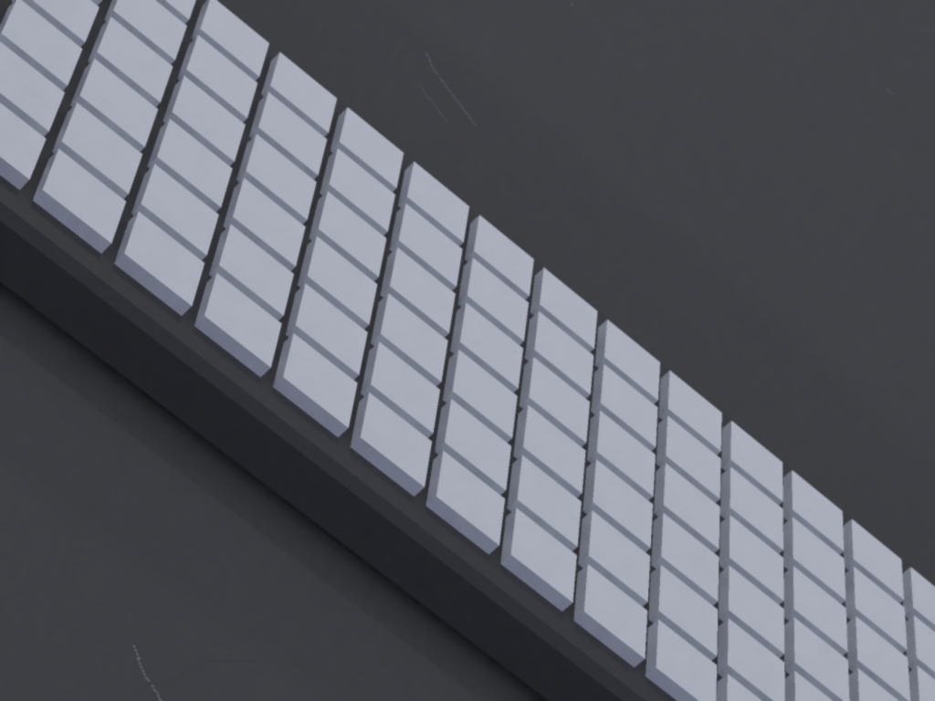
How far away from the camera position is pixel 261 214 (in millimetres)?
646

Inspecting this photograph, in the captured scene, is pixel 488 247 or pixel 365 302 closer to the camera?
pixel 365 302

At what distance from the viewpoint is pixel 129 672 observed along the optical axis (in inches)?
21.56

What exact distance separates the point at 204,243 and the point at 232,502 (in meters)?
0.052

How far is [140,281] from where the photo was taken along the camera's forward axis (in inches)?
23.71

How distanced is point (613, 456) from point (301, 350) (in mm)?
91

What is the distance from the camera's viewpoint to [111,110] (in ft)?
2.071

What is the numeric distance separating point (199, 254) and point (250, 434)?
0.038 meters

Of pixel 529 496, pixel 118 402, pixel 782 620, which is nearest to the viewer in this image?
pixel 118 402

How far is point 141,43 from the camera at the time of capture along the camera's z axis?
658 mm

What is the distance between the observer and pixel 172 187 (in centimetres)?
62.8

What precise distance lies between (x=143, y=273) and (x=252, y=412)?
0.032 meters

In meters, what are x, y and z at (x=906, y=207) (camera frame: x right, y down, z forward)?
(0.130, -0.042, 0.970)

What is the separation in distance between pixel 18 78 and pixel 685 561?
172 millimetres

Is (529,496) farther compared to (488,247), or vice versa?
(488,247)

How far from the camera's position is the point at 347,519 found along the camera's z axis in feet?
2.016

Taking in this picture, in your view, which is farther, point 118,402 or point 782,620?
point 782,620

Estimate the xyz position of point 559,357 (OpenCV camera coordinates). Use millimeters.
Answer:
(20, 1, 698)

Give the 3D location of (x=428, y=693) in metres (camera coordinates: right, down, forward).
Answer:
(-0.007, 0.064, 0.609)

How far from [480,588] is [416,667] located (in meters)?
0.021

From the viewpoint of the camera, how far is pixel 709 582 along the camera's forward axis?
2.226 ft

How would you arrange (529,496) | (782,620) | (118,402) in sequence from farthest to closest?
(782,620) > (529,496) > (118,402)

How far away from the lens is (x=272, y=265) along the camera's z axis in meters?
0.636
